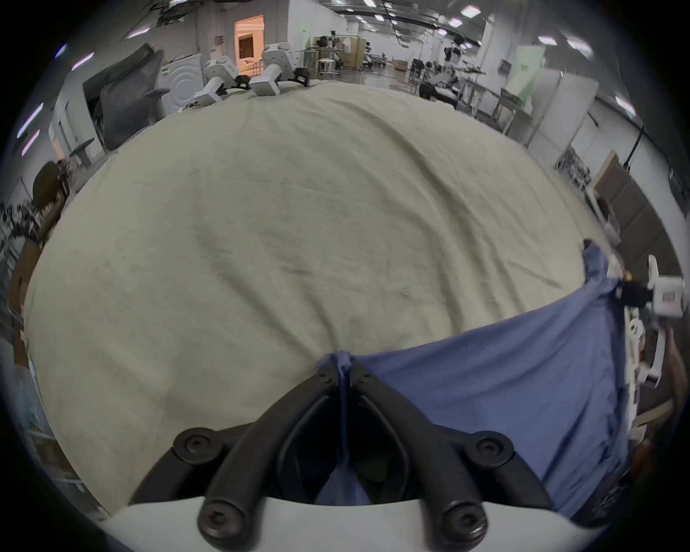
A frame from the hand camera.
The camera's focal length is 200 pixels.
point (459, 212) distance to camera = 179 mm
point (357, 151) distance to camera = 216 mm
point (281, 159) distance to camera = 195 mm
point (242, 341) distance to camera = 104 mm
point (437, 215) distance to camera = 172 mm
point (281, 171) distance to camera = 182 mm
